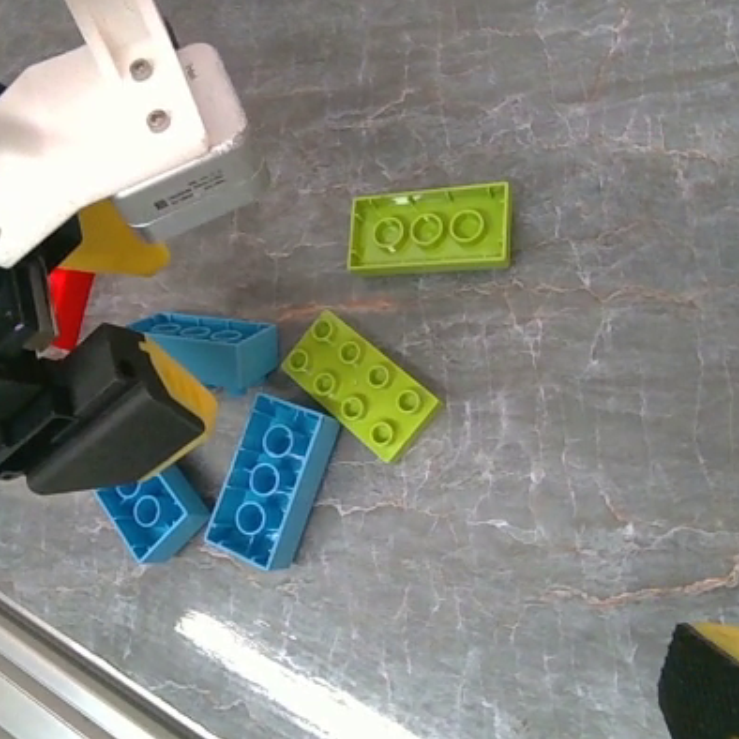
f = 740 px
To line the light-blue lego at (160, 512) up with the gripper, the robot's other arm would have to move it in this image to the right.
Toward the light-blue lego at (160, 512), the lime green brick at (334, 362) must move in the image in this vertical direction: down.
the on-screen vertical direction for getting the light blue lego at (267, 497) to the lime green brick at (334, 362) is up
compared to the light-blue lego at (160, 512), the lime green brick at (334, 362) is more to the right in this shot.
As viewed by the camera, the light blue lego at (267, 497) sits, relative to the gripper fingers, on the left.
